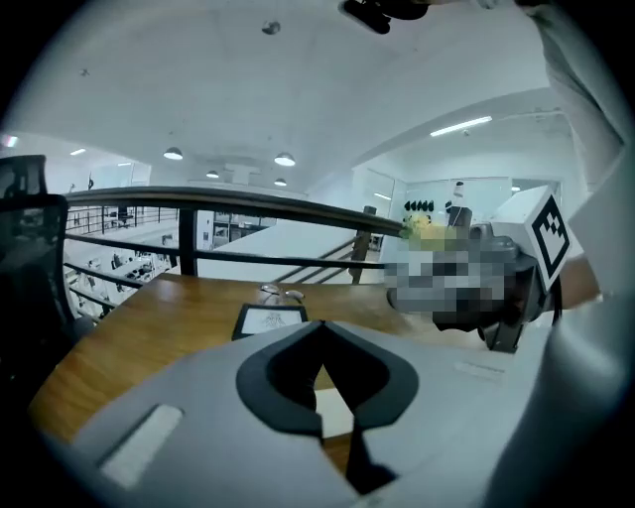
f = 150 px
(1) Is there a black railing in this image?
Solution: yes
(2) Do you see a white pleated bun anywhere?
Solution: no
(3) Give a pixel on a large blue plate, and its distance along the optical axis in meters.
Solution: not in the image
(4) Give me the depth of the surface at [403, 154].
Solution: approx. 2.88 m
